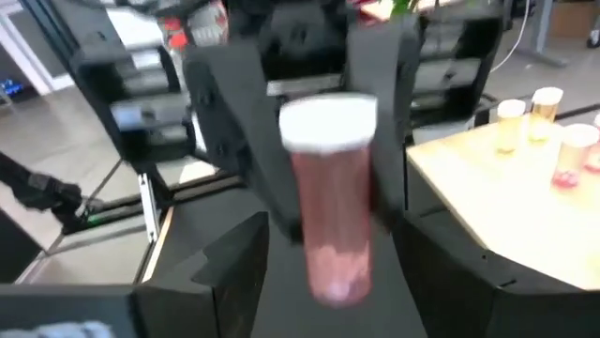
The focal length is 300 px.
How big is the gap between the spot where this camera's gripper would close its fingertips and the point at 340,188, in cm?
2.7

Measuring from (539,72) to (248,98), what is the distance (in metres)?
3.265

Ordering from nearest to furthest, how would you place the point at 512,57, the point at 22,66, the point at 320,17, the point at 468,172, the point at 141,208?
the point at 320,17
the point at 468,172
the point at 141,208
the point at 512,57
the point at 22,66

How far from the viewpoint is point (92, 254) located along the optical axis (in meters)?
2.054

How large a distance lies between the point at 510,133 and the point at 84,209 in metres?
0.911

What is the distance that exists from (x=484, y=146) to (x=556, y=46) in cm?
343.2

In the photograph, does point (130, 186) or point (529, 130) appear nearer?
point (529, 130)

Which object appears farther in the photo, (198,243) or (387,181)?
(198,243)

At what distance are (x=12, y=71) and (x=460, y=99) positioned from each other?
6.300 metres

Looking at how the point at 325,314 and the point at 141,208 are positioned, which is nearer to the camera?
the point at 325,314

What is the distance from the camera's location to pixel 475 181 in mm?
365

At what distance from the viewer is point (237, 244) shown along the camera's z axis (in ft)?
0.250

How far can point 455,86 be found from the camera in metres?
0.156

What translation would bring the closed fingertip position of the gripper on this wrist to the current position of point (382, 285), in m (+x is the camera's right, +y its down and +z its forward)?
(0.110, 0.150, 0.336)

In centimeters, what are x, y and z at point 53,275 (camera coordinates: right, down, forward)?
(-163.2, 68.8, 198.0)

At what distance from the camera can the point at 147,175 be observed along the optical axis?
69.5 centimetres

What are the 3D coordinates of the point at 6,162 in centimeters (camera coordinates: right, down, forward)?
(-60.6, -1.7, 61.7)

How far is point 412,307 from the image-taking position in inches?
16.14

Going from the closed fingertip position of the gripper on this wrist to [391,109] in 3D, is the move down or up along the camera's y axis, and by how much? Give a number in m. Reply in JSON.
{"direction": "up", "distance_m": 0.040}

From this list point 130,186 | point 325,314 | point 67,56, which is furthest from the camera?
point 130,186

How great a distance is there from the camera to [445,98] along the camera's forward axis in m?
0.163

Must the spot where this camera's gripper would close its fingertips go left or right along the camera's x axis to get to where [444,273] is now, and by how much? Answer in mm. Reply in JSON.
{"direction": "right", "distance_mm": 25}

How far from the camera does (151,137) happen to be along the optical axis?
15.6 centimetres

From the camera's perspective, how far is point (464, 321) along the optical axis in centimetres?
6.7

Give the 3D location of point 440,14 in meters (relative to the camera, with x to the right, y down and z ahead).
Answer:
(0.061, -0.069, 0.132)

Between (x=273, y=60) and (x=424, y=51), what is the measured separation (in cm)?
7.2

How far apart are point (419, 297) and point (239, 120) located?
0.264ft
